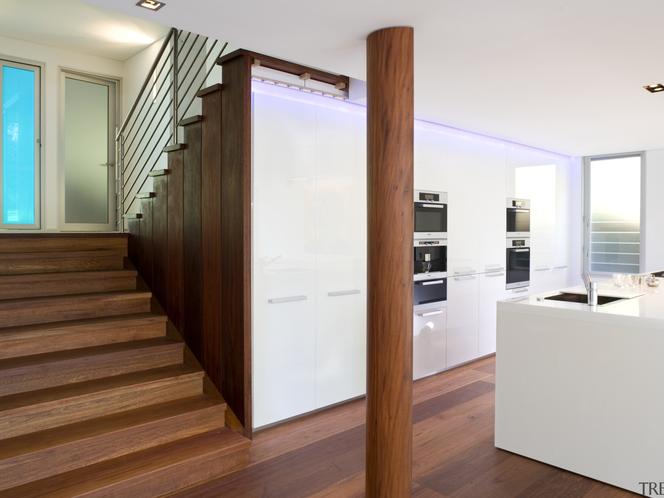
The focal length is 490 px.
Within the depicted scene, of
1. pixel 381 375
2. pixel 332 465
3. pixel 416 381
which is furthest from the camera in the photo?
pixel 416 381

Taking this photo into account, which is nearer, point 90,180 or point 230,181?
point 230,181

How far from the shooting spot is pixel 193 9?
2056 millimetres

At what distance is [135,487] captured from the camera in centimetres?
238

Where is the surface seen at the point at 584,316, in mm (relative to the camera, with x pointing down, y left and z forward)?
(368, -1387, 2730)

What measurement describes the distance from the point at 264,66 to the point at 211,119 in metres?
0.54

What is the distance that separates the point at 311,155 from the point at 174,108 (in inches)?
54.0

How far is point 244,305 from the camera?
291 centimetres

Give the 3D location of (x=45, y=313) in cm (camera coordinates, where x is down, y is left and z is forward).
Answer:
(43, 189, 324)

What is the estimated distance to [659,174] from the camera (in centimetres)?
563

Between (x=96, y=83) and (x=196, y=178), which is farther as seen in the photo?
(x=96, y=83)

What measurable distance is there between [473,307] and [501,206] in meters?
1.10

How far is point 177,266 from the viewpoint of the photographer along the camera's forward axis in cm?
357

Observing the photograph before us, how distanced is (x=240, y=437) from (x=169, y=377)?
589 millimetres

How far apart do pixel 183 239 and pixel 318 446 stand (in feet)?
5.55

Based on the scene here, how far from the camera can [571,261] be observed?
642 centimetres

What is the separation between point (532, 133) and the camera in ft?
15.5

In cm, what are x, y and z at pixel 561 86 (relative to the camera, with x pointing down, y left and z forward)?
(-103, -145, 315)

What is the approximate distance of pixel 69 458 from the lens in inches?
95.3

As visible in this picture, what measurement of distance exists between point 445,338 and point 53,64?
5487 millimetres

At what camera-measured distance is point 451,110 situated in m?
3.80

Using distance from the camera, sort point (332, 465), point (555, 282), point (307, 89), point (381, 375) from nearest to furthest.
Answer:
point (381, 375), point (332, 465), point (307, 89), point (555, 282)

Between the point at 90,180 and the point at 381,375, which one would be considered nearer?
the point at 381,375
